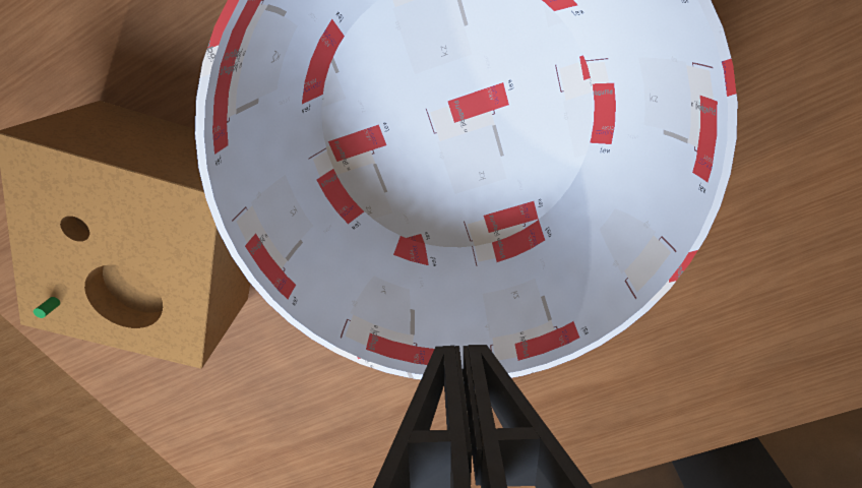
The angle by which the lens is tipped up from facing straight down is 28 deg.
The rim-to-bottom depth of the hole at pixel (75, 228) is 1 cm.
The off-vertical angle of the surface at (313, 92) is 31 deg.
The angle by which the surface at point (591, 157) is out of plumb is 33 deg.
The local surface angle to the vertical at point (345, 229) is 25 deg.
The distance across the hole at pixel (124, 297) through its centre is 4 cm.
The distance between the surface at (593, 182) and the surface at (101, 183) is 27 cm.
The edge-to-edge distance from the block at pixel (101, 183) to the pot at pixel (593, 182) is 1 cm.
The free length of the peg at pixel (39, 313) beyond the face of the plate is 1 cm.
